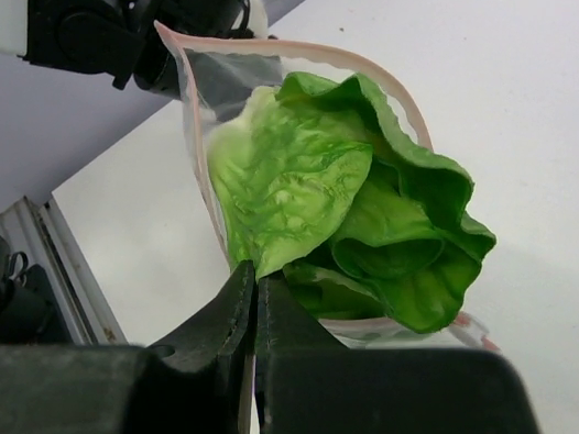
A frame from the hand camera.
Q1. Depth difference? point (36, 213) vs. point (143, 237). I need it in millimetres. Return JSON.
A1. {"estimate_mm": 136}

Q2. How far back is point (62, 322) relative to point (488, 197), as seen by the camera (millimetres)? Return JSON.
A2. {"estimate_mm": 77}

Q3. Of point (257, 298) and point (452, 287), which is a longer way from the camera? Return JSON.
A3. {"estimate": "point (452, 287)"}

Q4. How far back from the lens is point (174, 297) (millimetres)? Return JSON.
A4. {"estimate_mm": 457}

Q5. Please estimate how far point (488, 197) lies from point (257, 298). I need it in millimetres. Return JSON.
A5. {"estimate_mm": 362}

